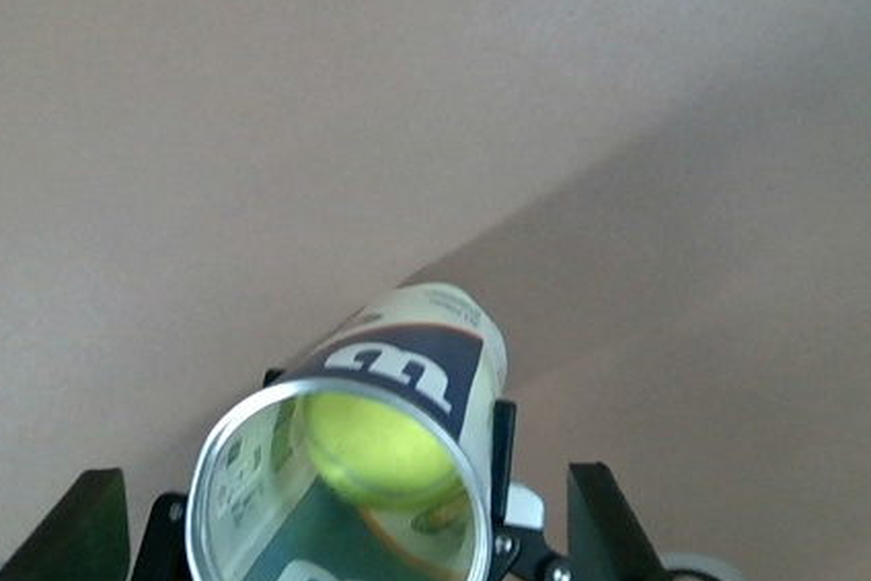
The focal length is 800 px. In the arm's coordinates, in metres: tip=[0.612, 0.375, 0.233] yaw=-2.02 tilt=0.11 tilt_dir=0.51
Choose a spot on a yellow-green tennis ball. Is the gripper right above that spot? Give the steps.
Yellow-green tennis ball: at (381, 442)
Going straight down, the gripper lands at: (370, 422)
Offset right in the picture: about 0.002 m
Offset up in the picture: about -0.006 m
Picture right, in the arm's axes = (cos(yaw), sin(yaw)) = (cos(-2.02), sin(-2.02)) = (-0.434, -0.901)
Picture up, in the arm's axes = (-sin(yaw), cos(yaw)) = (0.901, -0.434)
Move = offset right * picture right + offset up * picture up = 0.002 * (-0.434, -0.901) + (-0.006) * (0.901, -0.434) = (-0.006, 0.001) m
Goal = tip + move = (0.612, 0.375) + (-0.006, 0.001) = (0.606, 0.376) m
Length of the move = sqrt((-0.006)^2 + 0.001^2) = 0.006 m
Lined up (within 0.02 m)? 0.006 < 0.02, so yes
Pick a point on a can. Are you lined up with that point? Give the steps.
Can: at (342, 530)
Going straight down, the gripper lands at: (370, 422)
Offset right in the picture: about -0.008 m
Offset up in the picture: about -0.026 m
Picture right, in the arm's axes = (cos(yaw), sin(yaw)) = (cos(-2.02), sin(-2.02)) = (-0.434, -0.901)
Picture up, in the arm's axes = (-sin(yaw), cos(yaw)) = (0.901, -0.434)
Move = offset right * picture right + offset up * picture up = -0.008 * (-0.434, -0.901) + (-0.026) * (0.901, -0.434) = (-0.020, 0.018) m
Goal = tip + move = (0.612, 0.375) + (-0.020, 0.018) = (0.592, 0.393) m
Length of the move = sqrt((-0.020)^2 + 0.018^2) = 0.027 m
Lined up (within 0.02 m)? 0.027 >= 0.02, so no
